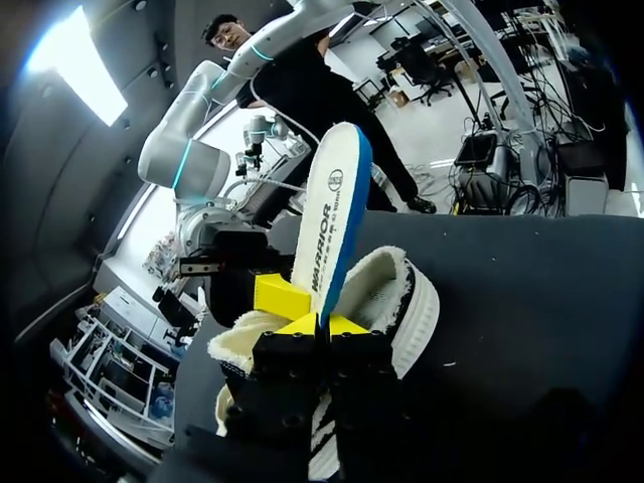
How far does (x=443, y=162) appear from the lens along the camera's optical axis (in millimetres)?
1521

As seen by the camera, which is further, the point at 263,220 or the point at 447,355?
the point at 263,220

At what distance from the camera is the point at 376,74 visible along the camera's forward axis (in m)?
4.311

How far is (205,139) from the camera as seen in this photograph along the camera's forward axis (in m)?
3.774

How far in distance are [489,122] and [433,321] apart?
1.188m

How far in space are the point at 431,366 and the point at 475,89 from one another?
3310mm

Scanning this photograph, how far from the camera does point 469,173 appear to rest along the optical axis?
2.517 ft

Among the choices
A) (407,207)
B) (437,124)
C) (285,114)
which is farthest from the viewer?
(437,124)

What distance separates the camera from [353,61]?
4043 millimetres

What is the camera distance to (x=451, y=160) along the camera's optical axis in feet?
4.769

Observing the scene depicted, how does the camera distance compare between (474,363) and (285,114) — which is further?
(285,114)

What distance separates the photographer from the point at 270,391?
57mm

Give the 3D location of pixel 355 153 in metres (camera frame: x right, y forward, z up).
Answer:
(0.015, 0.096, 0.040)

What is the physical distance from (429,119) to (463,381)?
3012mm

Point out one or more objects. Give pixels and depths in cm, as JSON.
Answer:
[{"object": "insole", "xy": [330, 216], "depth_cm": 10.7}]

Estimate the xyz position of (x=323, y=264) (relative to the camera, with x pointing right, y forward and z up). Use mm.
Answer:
(0, 109, -14)

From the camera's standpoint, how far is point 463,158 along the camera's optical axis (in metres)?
0.791

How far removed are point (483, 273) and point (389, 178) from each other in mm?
1250
